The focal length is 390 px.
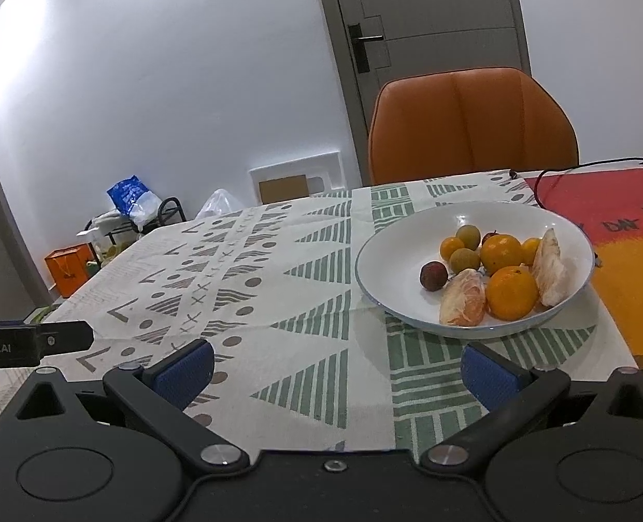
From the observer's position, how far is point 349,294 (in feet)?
1.189

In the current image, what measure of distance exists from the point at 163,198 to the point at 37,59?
1.347 meters

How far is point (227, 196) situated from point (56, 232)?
1.528 m

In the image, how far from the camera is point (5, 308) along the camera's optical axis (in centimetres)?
204.8

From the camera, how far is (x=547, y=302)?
24.1cm

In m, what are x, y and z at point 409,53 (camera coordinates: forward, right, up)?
(1.518, 0.385, 0.928)

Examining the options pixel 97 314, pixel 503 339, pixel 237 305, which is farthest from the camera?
pixel 97 314

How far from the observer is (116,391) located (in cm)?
7.4

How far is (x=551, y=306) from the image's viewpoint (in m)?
0.247

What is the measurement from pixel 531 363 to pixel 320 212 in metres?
0.394

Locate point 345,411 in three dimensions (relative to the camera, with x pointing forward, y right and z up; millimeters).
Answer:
(243, 16, -100)

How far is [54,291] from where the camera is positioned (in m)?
2.439

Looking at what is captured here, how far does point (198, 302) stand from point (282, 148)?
5.036 feet

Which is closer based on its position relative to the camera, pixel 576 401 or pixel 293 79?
pixel 576 401

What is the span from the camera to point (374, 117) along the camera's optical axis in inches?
30.55

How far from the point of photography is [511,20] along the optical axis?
53.04 inches

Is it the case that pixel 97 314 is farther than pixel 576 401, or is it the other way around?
pixel 97 314

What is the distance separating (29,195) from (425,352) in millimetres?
2976

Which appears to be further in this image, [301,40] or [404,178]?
[301,40]

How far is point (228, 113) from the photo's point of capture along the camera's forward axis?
1.778 metres

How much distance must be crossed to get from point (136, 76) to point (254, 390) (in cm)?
203.6

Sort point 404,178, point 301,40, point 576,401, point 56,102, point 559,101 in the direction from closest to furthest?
point 576,401 < point 404,178 < point 559,101 < point 301,40 < point 56,102

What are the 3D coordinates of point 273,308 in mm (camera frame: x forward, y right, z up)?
(378, -47, -47)
